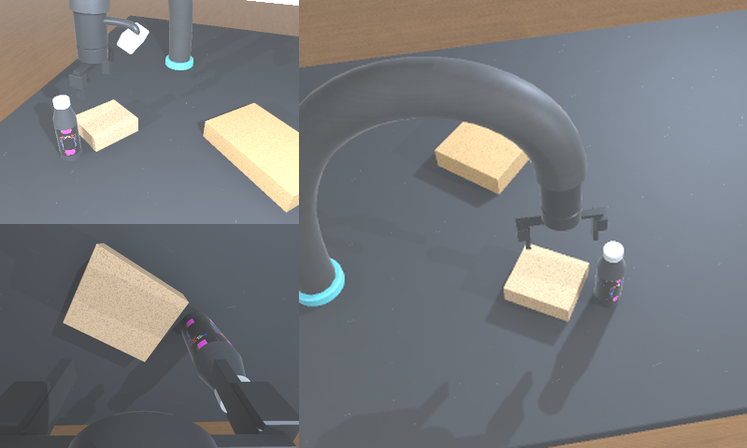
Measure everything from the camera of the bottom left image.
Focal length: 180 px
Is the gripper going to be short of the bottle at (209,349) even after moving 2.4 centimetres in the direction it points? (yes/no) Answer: Yes
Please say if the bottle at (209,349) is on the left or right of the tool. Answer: Right, judging by the image.
